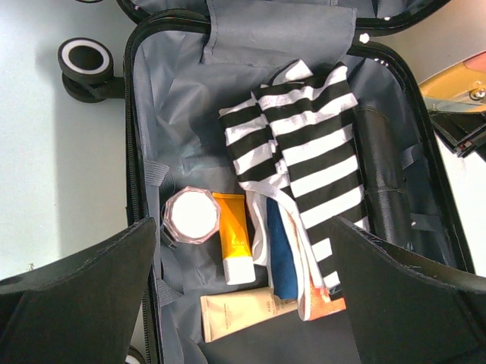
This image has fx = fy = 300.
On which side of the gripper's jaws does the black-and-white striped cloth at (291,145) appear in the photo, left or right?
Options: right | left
right
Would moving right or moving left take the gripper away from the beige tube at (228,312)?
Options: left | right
right
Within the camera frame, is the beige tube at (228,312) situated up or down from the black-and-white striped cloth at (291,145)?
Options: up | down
down
